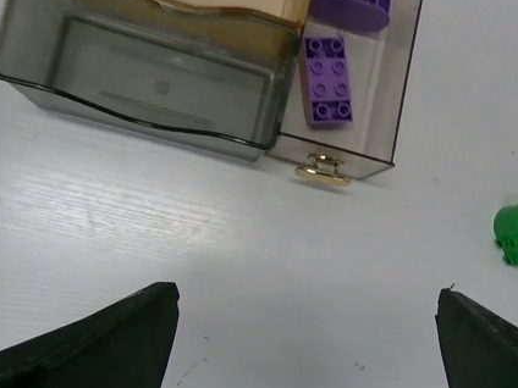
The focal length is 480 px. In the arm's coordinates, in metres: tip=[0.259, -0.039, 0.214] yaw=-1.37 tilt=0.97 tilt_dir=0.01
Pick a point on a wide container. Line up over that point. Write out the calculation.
Wide container: at (141, 61)
Where the gripper would land: (239, 282)
Error right in the picture ≈ -0.072 m
Error up in the picture ≈ 0.154 m
Picture right, in the arm's axes = (cos(yaw), sin(yaw)) = (cos(-1.37), sin(-1.37)) = (0.199, -0.980)
Picture up, in the arm's axes = (-sin(yaw), cos(yaw)) = (0.980, 0.199)
Move = error right · picture right + error up · picture up = -0.072 · (0.199, -0.980) + 0.154 · (0.980, 0.199) = (0.137, 0.101) m
New position = tip + move = (0.259, -0.039) + (0.137, 0.101) = (0.396, 0.062) m
Distance to move = √(0.137² + 0.101²) = 0.170 m
Lined up before moving (within 0.02 m)? 0.170 ≥ 0.02, so no
